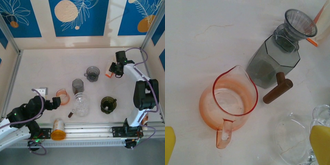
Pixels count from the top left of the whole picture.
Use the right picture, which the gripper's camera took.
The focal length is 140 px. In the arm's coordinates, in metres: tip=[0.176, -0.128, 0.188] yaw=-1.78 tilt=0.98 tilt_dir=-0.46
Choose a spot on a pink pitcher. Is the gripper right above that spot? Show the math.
Pink pitcher: at (230, 103)
Going straight down, the gripper lands at: (209, 146)
Offset right in the picture ≈ 0.036 m
Offset up in the picture ≈ 0.083 m
Picture right, in the arm's axes = (cos(yaw), sin(yaw)) = (cos(-1.78), sin(-1.78)) = (-0.208, -0.978)
Picture up, in the arm's axes = (-sin(yaw), cos(yaw)) = (0.978, -0.208)
Move = offset right · picture right + offset up · picture up = 0.036 · (-0.208, -0.978) + 0.083 · (0.978, -0.208) = (0.074, -0.052) m
New position = tip + move = (0.176, -0.128) + (0.074, -0.052) = (0.250, -0.180) m
Distance to move = √(0.074² + (-0.052)²) = 0.090 m
Lined up (within 0.02 m)? 0.090 ≥ 0.02, so no
